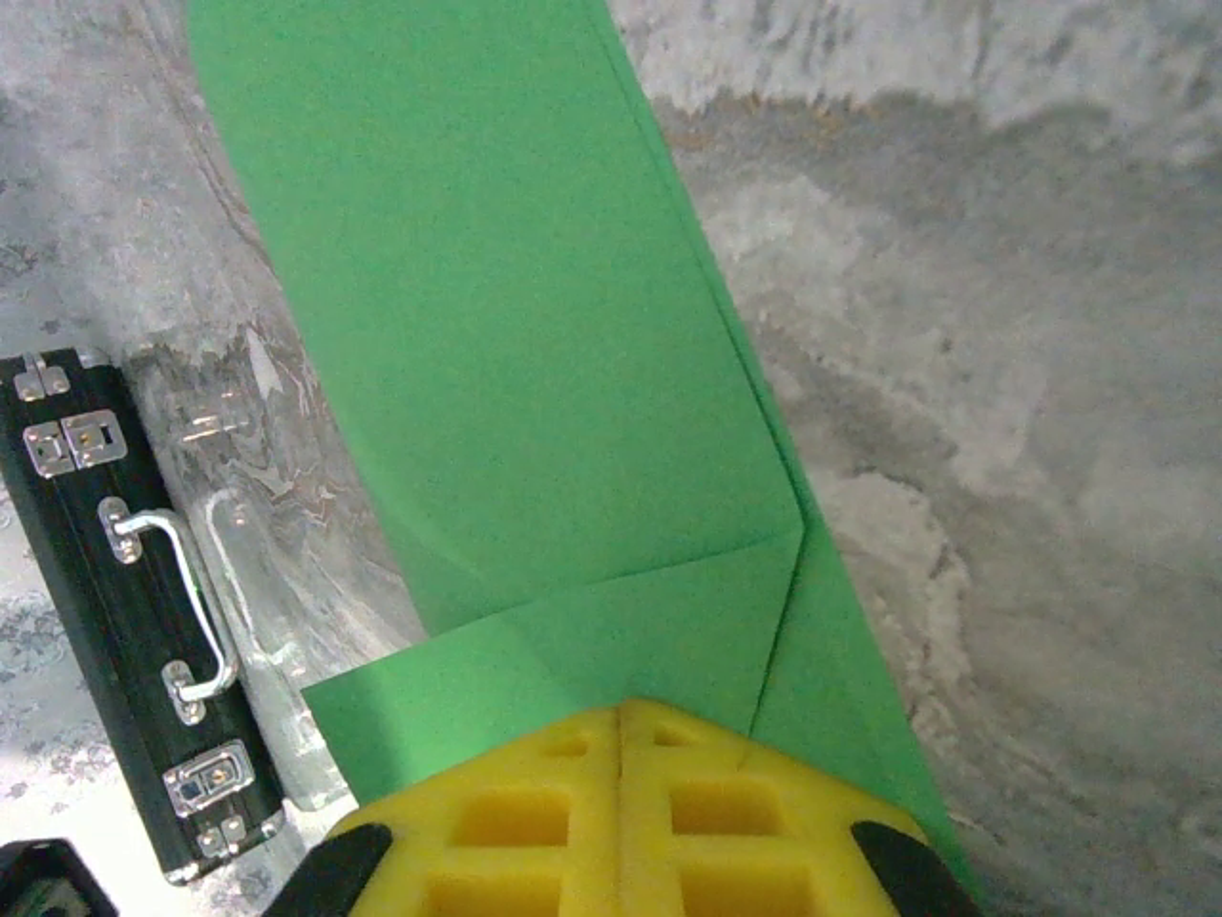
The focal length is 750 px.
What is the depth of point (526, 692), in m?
0.12
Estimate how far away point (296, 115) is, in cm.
12.1
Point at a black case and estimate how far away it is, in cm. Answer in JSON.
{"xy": [86, 526], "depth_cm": 38.8}
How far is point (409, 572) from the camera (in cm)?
14.6
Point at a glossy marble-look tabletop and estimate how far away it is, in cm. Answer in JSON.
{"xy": [1012, 402], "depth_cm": 4.7}
